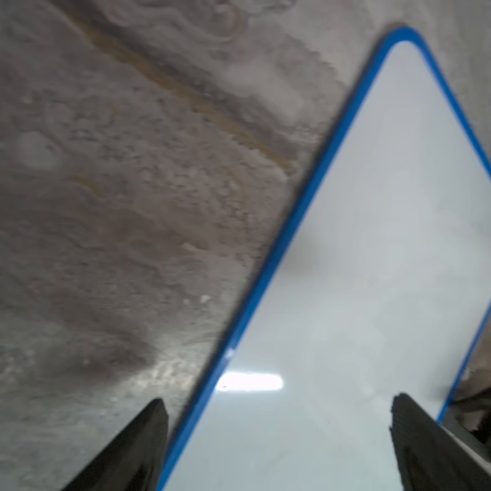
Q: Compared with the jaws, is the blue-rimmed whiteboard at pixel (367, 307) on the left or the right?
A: Should be right.
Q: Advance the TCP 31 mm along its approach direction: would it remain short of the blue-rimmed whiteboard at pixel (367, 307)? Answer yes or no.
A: Yes
